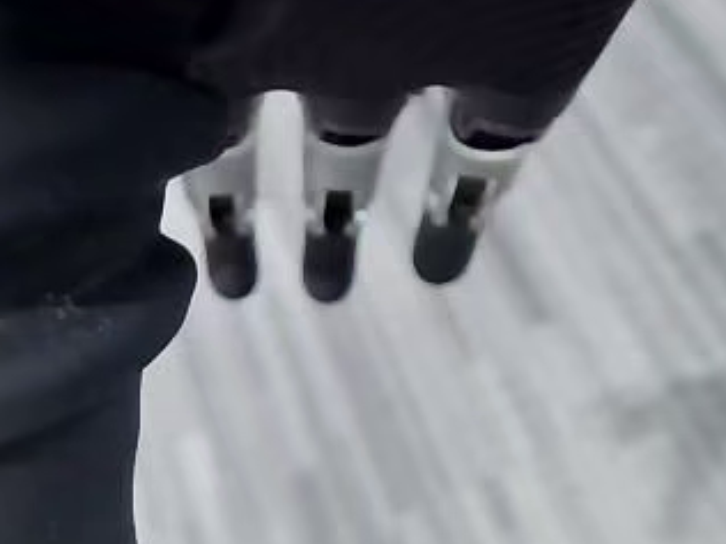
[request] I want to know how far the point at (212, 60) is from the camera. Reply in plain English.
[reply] It's 68 millimeters away.
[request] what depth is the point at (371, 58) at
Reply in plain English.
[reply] 89 millimeters, roughly.
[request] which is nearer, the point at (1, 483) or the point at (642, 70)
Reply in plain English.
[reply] That would be the point at (1, 483).
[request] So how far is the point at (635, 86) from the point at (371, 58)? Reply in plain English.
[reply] Around 667 millimeters.
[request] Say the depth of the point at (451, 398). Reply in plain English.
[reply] Looks like 646 millimeters.
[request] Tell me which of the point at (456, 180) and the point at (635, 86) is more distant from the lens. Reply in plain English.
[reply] Farther: the point at (635, 86)
